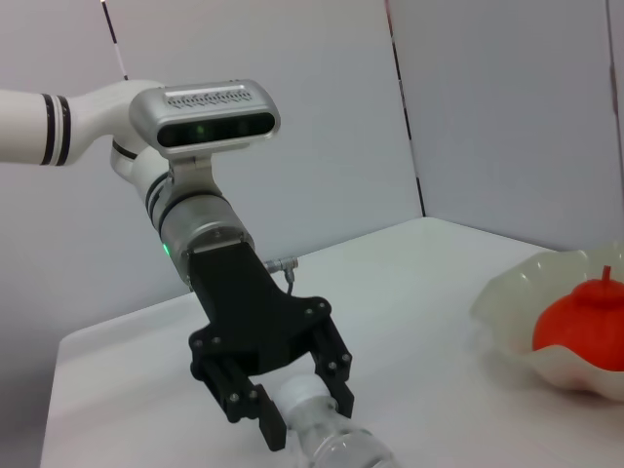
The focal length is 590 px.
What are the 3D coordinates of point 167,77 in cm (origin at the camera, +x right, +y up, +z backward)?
(-21.5, 22.4, -84.3)

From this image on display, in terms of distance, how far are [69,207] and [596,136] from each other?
67.6 cm

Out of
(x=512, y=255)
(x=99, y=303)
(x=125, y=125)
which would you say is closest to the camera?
(x=125, y=125)

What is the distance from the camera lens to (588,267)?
1.779 ft

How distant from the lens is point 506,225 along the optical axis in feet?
2.66

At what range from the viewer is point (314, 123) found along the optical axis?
36.36 inches

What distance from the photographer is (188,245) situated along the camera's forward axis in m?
0.43

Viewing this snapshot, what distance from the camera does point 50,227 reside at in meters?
0.83

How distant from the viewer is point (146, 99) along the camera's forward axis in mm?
375

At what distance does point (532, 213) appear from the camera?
2.470 ft

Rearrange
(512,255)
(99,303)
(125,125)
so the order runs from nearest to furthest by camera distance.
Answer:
(125,125) → (512,255) → (99,303)

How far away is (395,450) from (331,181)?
0.58m

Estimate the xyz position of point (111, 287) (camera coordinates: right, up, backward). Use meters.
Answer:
(-0.304, -0.076, -0.872)

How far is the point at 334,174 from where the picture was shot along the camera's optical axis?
3.122 feet

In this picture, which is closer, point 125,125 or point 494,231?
point 125,125

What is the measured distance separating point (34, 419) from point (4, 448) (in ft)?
0.19

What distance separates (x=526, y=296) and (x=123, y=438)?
1.255 feet

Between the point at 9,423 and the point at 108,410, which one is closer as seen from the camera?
the point at 108,410

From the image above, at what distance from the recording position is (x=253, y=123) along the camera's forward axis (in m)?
0.39

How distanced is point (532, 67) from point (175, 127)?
0.47 metres

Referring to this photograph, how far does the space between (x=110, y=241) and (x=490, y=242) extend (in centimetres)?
54.0

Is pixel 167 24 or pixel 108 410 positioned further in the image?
pixel 167 24

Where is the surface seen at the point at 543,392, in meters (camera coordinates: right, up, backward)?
(0.173, -0.121, -0.458)
